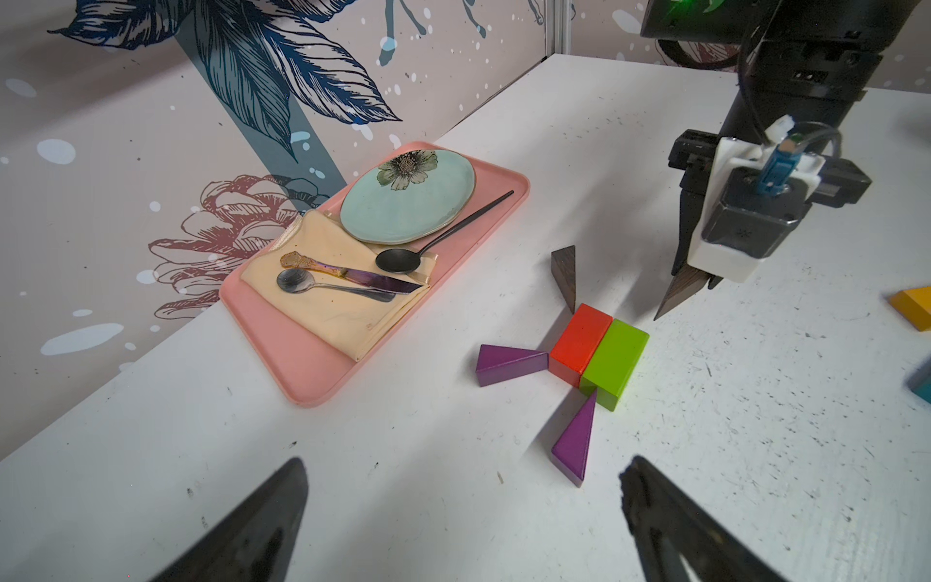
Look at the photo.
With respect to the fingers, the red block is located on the right.
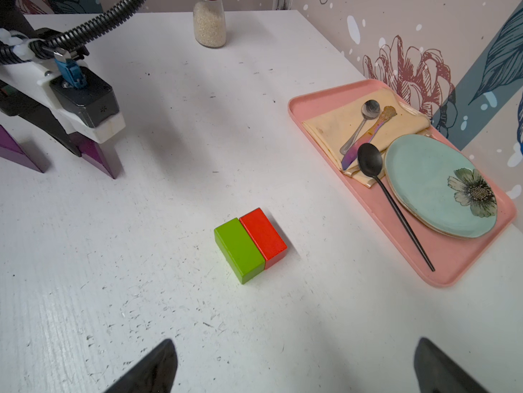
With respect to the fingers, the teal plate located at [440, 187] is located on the right.
